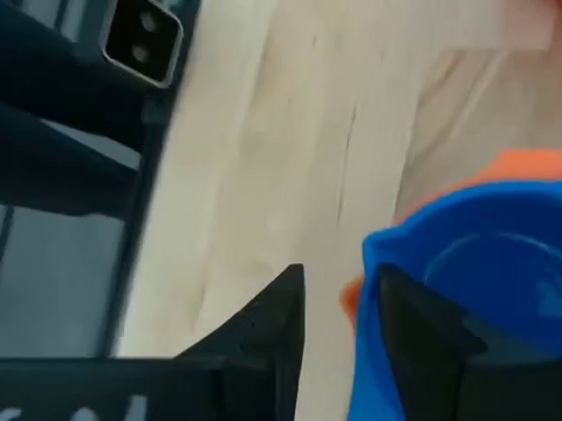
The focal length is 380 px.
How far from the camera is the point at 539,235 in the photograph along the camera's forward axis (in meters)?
0.111

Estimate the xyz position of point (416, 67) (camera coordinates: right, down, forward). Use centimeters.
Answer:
(6.2, -6.5, 16.9)

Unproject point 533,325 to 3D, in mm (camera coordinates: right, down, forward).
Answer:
(85, 39, 120)

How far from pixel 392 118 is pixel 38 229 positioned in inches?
77.17

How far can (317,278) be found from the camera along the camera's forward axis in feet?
0.592

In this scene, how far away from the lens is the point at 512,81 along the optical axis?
0.487 ft

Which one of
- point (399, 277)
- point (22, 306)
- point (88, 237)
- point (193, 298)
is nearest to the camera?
point (399, 277)

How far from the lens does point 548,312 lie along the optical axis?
0.118 metres

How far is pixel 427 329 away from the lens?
69mm

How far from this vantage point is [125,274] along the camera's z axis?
0.806ft

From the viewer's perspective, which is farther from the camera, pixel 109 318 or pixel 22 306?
pixel 22 306

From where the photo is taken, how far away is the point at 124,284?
9.65 inches

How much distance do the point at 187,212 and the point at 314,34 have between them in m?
0.121

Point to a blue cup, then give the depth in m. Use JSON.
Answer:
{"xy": [522, 269], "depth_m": 0.120}

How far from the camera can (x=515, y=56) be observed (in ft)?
0.488

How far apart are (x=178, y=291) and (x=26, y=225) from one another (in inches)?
76.33

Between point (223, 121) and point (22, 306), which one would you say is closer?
point (223, 121)

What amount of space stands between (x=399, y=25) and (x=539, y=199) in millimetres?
119
